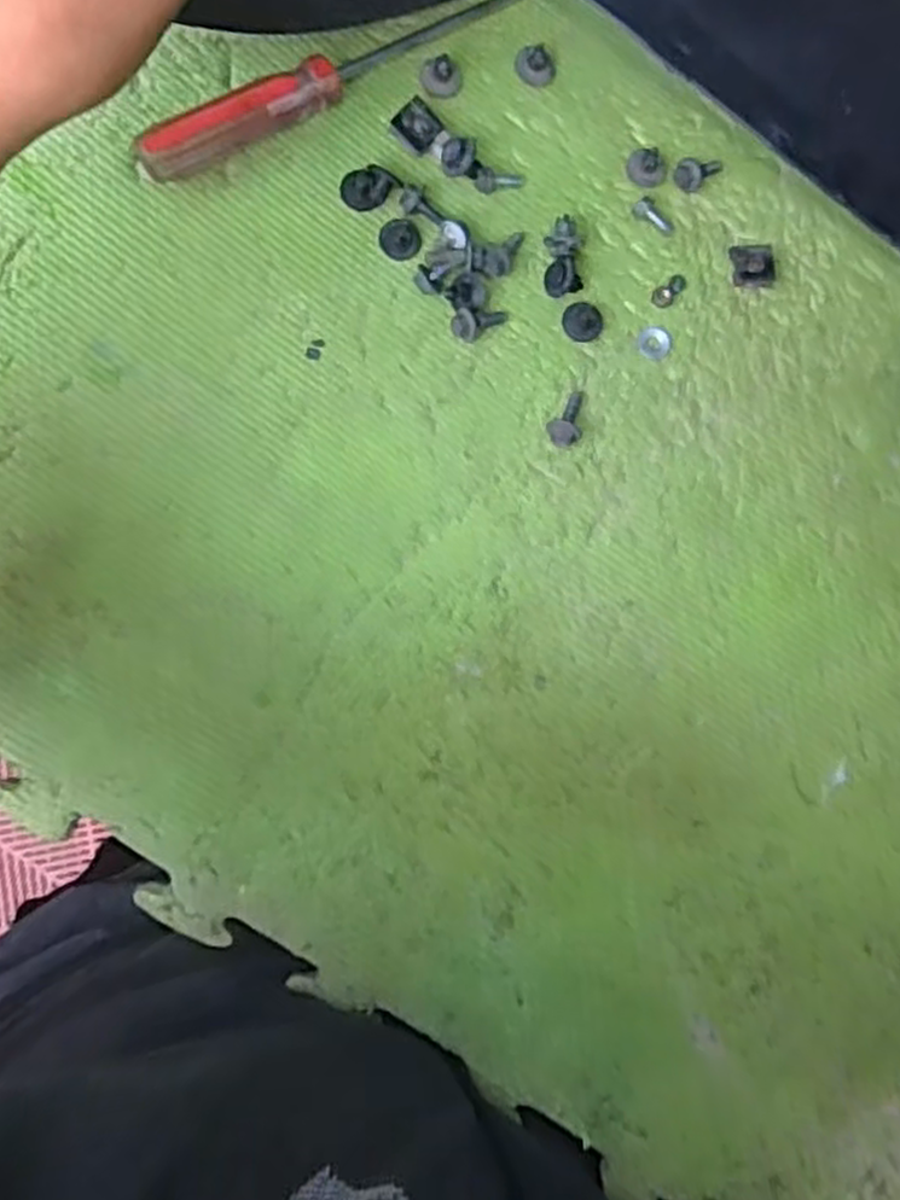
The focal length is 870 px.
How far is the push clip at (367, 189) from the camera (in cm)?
40.4
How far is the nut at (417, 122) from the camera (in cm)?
41.1
